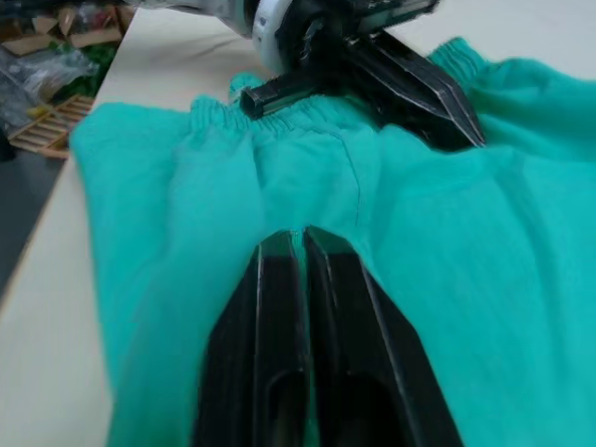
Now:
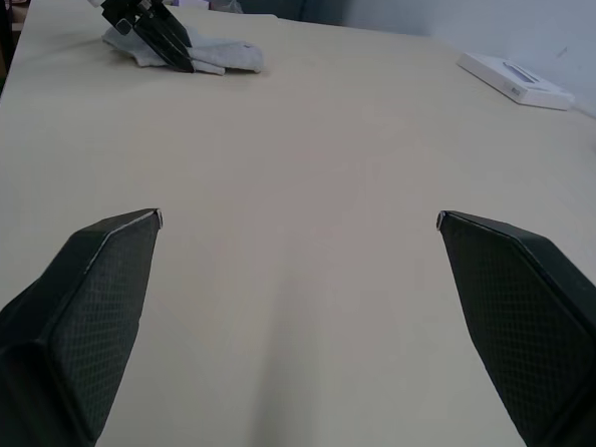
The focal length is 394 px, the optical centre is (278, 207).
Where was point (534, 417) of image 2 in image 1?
on the gripper
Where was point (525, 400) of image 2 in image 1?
on the gripper
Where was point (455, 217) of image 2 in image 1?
on the gripper
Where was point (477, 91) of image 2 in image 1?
out of view
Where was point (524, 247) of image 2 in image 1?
on the gripper
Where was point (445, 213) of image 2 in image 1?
on the gripper
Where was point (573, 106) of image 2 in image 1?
out of view
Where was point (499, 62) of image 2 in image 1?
out of view
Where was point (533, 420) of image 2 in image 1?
on the gripper
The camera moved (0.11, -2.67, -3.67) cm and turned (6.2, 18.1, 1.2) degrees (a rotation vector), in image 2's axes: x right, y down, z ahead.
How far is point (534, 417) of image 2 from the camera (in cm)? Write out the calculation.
Match in image 1: it moves with the camera, so can't triangulate
Depth by eye ≈ 6.5 cm
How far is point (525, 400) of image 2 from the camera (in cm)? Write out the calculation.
Match in image 1: it moves with the camera, so can't triangulate
Depth by eye ≈ 6.8 cm
